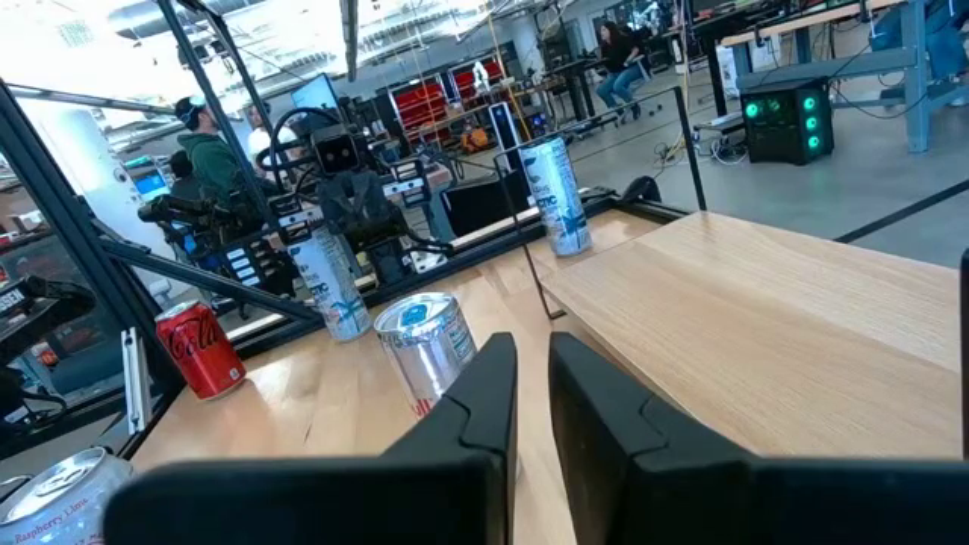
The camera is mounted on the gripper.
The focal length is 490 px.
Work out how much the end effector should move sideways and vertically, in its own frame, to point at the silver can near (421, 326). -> 4.6 centimeters to the left and 7.1 centimeters down.
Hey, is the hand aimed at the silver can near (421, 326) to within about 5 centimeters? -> No.
